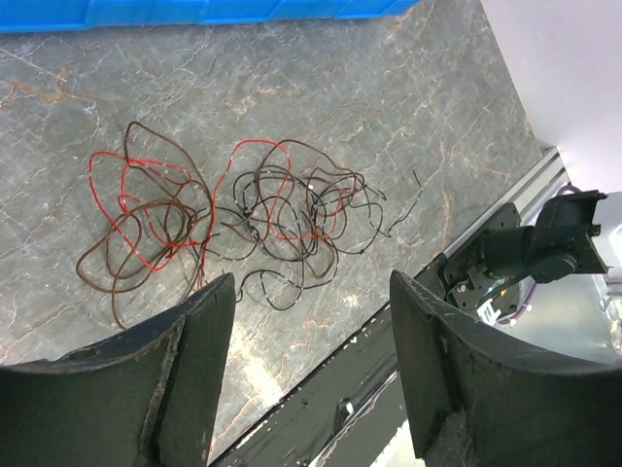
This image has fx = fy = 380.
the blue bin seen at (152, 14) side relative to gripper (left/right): Left
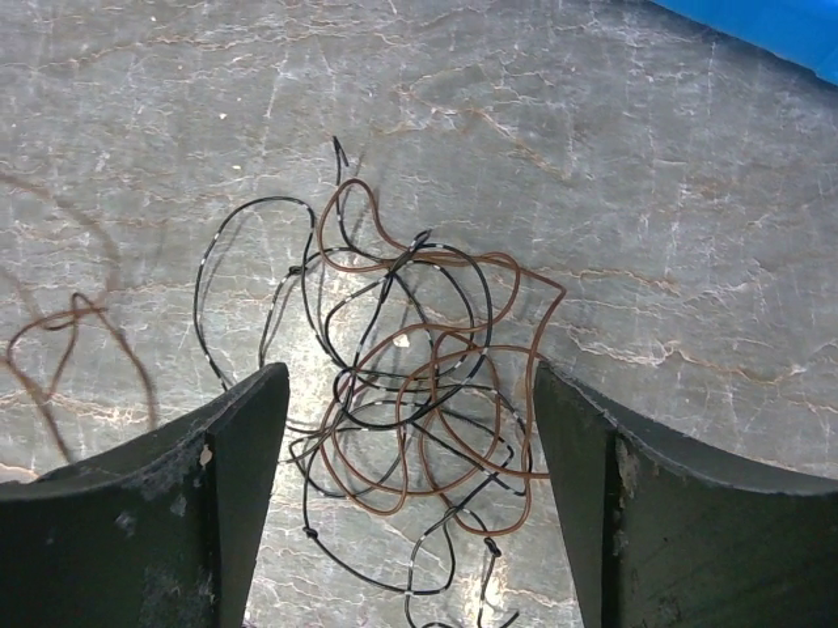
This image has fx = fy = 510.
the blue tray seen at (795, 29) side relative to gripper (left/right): Right
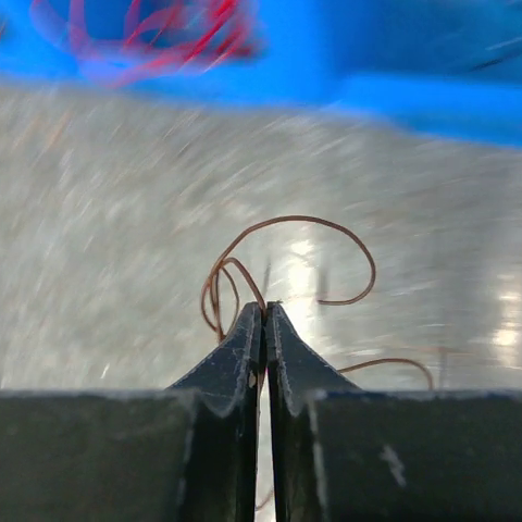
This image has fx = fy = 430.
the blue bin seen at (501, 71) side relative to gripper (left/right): Right
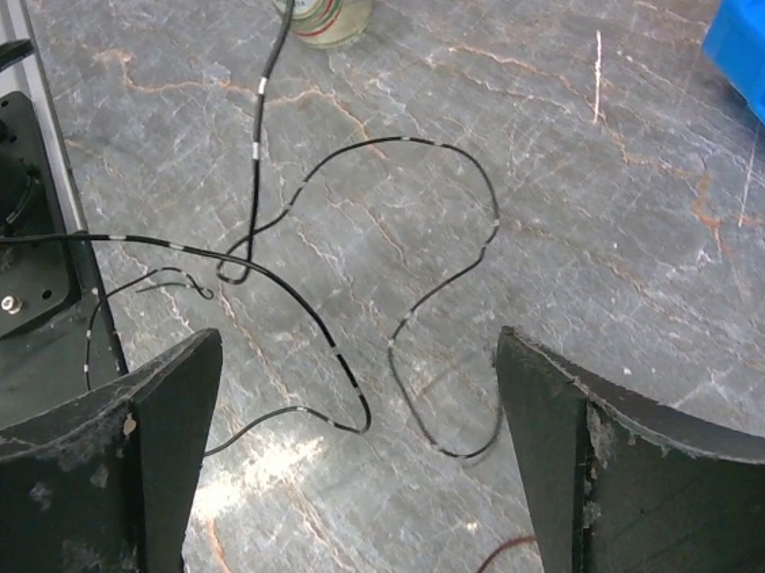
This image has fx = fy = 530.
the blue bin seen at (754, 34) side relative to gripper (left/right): Right
